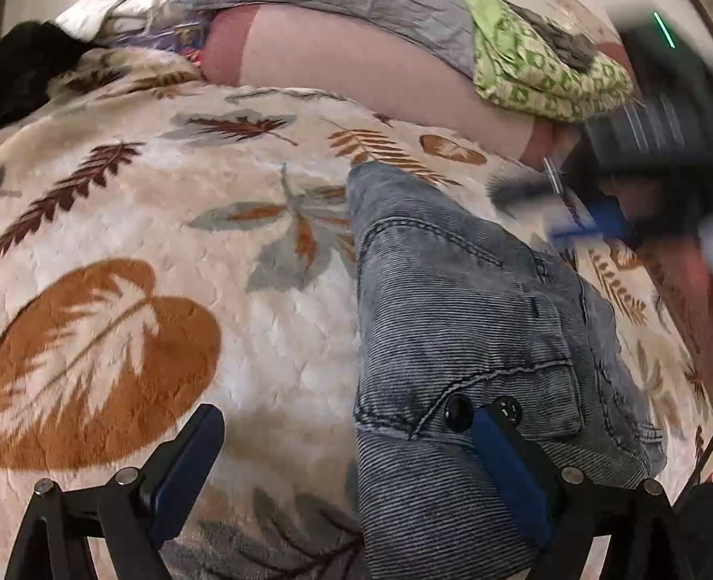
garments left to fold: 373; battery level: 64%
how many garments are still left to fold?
there are 373 garments left to fold.
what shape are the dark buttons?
round
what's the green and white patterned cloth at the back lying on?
the long pink cushion
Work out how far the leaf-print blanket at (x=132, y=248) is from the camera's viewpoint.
About 15.5 centimetres.
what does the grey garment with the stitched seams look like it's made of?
denim
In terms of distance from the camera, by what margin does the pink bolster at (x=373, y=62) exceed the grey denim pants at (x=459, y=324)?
About 36.7 centimetres.
